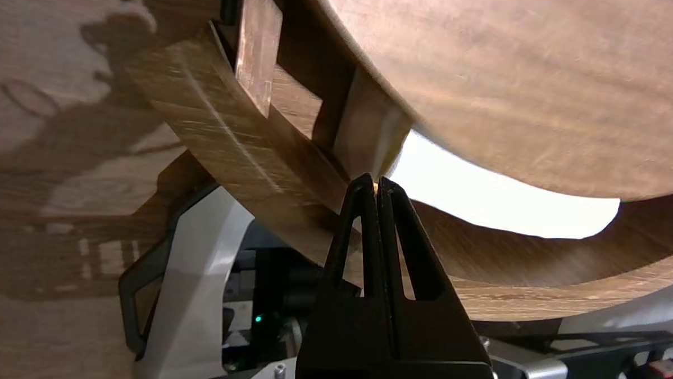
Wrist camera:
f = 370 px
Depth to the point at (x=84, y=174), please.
Looks like 0.709 m.
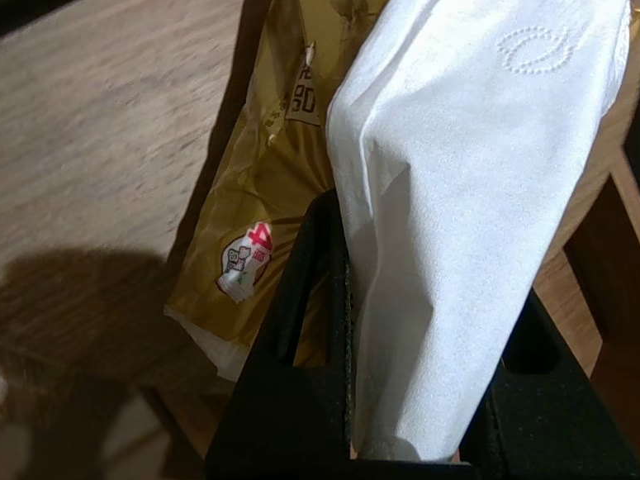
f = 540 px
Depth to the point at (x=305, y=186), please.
Looks like 0.132 m.
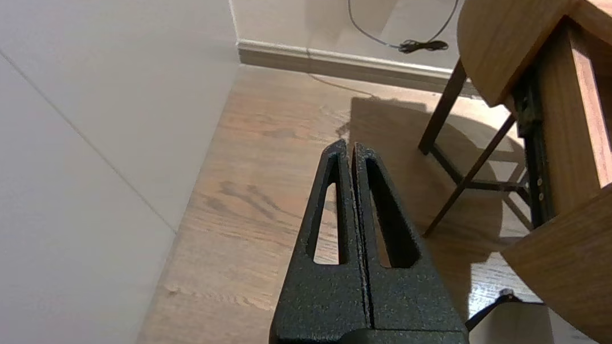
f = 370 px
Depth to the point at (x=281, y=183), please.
Looks like 0.994 m.
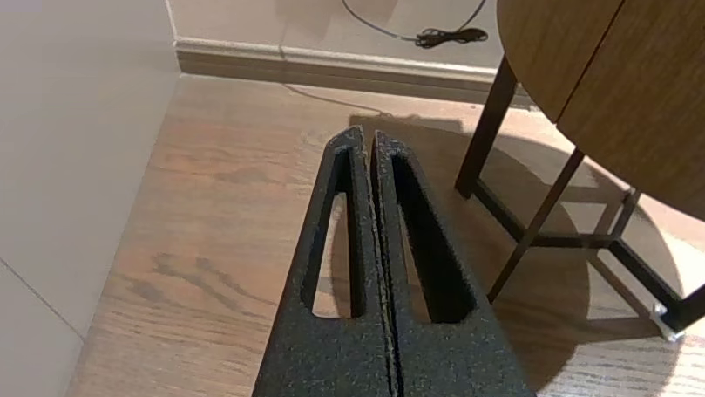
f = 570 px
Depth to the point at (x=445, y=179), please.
Looks like 1.078 m.
